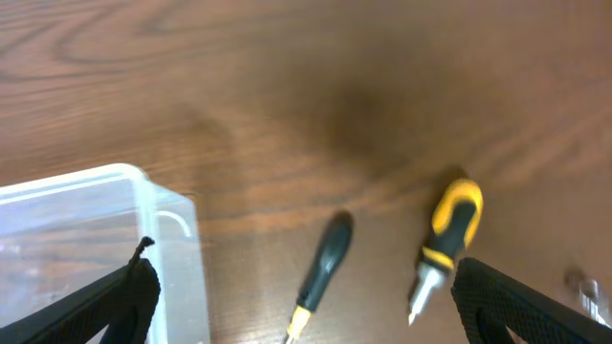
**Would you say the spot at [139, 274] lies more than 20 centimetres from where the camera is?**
no

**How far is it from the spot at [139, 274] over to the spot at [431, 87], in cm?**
About 28.3 centimetres apart.

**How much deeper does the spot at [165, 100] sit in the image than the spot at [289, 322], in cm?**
My estimate is 5.7 centimetres.

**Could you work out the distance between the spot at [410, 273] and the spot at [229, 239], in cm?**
Around 15.9 centimetres.

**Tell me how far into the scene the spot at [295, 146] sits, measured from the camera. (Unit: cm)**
Roughly 29.2 centimetres from the viewpoint.

